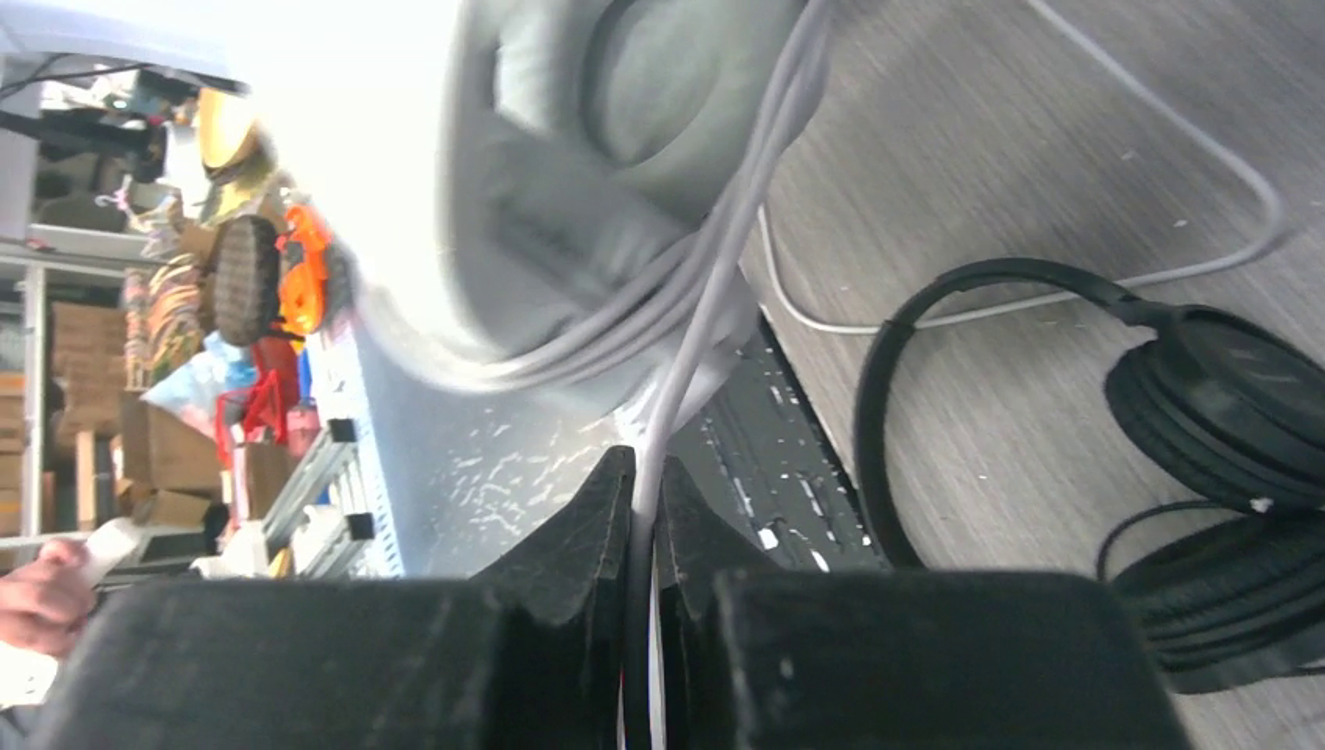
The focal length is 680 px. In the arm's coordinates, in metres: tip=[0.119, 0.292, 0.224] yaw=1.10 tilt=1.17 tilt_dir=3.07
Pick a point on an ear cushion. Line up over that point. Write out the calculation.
Ear cushion: at (1185, 457)
Where the gripper would land: (967, 471)
Gap right in the image ≈ 0.085 m
Gap up in the image ≈ 0.003 m
Image right, in the arm's axes = (cos(yaw), sin(yaw)) = (cos(1.10), sin(1.10)) = (0.454, 0.891)
Image up, in the arm's axes = (-sin(yaw), cos(yaw)) = (-0.891, 0.454)
Move = gap right · image right + gap up · image up = 0.085 · (0.454, 0.891) + 0.003 · (-0.891, 0.454) = (0.036, 0.077) m
Goal = tip + move = (0.119, 0.292) + (0.036, 0.077) = (0.155, 0.369) m
Distance to move = √(0.036² + 0.077²) = 0.085 m
Lined up to begin with (within 0.02 m)? 0.085 ≥ 0.02, so no
